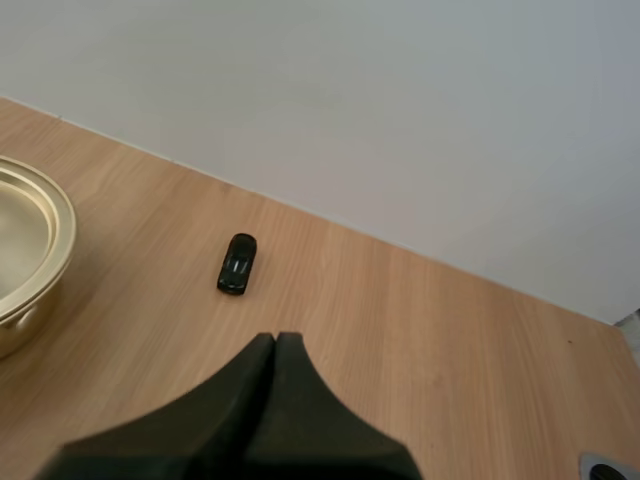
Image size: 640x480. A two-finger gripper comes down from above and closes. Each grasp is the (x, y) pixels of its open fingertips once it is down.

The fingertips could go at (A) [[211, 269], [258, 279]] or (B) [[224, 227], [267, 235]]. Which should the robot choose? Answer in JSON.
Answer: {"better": "A", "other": "misses"}

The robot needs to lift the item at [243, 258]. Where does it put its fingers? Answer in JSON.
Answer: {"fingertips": [[212, 261], [261, 272]]}

